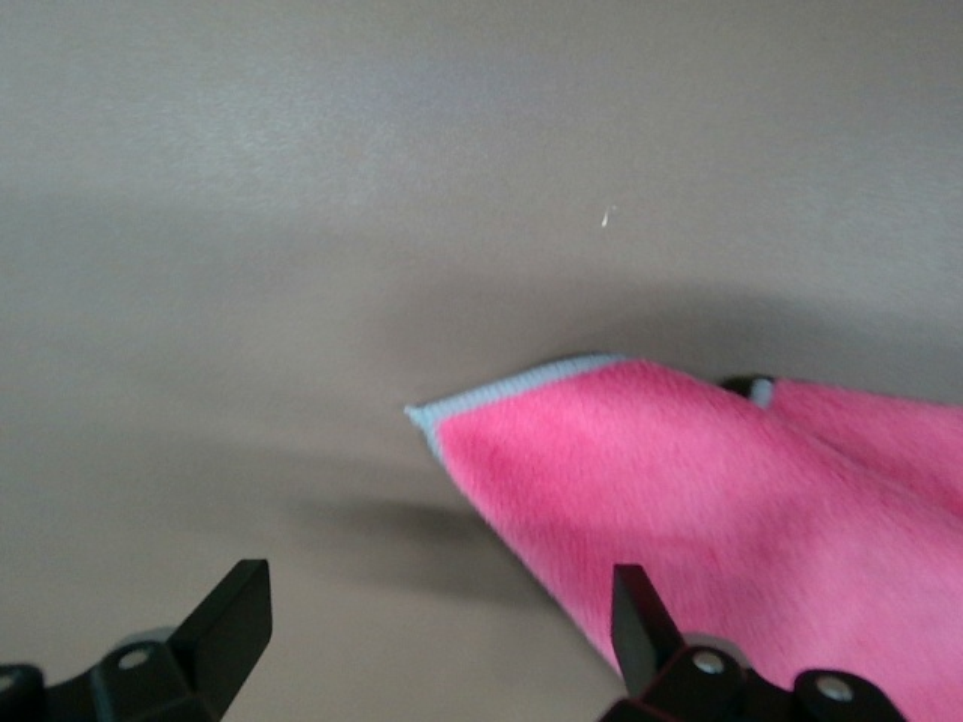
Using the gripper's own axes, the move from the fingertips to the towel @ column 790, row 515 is 10.6 centimeters right, 1.0 centimeters up and 1.7 centimeters forward.
